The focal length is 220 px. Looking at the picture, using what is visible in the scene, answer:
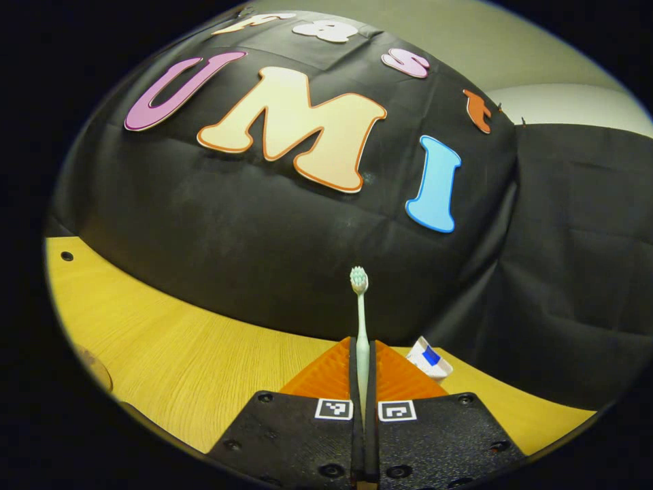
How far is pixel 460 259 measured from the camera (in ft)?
1.659

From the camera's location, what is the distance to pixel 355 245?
0.424 metres

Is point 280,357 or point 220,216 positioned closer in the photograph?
point 280,357

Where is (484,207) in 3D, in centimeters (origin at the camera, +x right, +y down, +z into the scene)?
(46.7, -13.5, 52.2)

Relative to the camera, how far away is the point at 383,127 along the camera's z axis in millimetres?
432

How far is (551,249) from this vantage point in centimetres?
37.8

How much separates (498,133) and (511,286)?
0.677 m

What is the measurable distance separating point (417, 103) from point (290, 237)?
551 mm

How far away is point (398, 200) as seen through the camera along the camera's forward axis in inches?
17.43

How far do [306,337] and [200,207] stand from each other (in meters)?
0.348

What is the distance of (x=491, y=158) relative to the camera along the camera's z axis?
21.57 inches

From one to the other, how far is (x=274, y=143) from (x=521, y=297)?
2.599 feet

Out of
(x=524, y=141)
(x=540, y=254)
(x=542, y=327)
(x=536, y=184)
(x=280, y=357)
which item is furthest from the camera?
(x=524, y=141)

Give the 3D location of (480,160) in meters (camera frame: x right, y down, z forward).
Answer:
(0.479, -0.324, 0.527)

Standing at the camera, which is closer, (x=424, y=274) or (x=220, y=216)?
(x=220, y=216)

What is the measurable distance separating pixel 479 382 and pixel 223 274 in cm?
54.9

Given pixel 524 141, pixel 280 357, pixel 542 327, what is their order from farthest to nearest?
pixel 524 141 > pixel 542 327 > pixel 280 357

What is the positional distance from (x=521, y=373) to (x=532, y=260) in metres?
0.427

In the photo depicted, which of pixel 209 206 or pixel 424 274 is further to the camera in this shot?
pixel 424 274

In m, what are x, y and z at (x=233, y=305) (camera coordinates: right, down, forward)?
(-0.185, 0.129, 0.384)

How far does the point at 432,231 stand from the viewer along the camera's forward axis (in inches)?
18.66

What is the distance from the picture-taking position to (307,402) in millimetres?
64

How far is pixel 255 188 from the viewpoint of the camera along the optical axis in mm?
376
